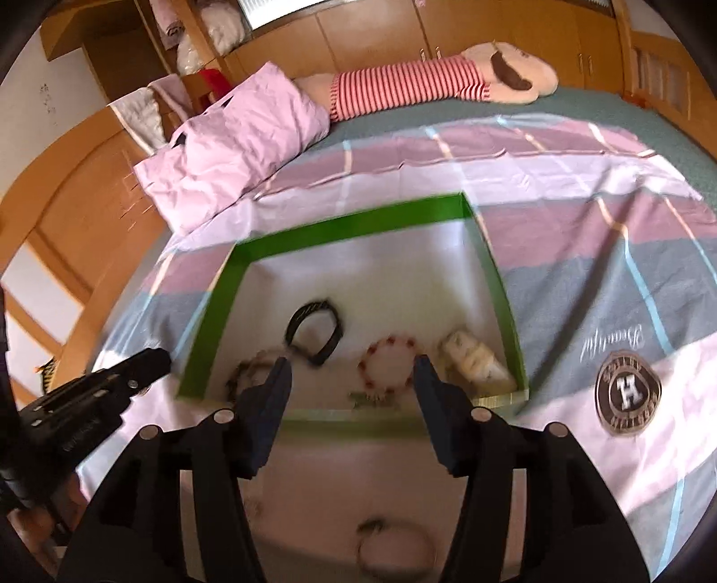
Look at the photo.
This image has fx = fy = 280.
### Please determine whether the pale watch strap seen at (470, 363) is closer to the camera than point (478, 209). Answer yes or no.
yes

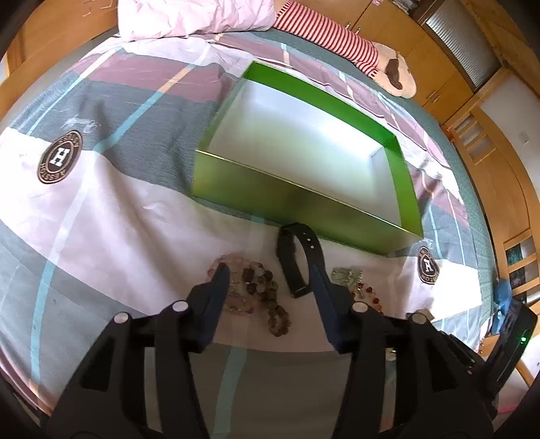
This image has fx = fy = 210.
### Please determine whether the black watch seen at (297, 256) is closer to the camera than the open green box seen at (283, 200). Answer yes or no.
no

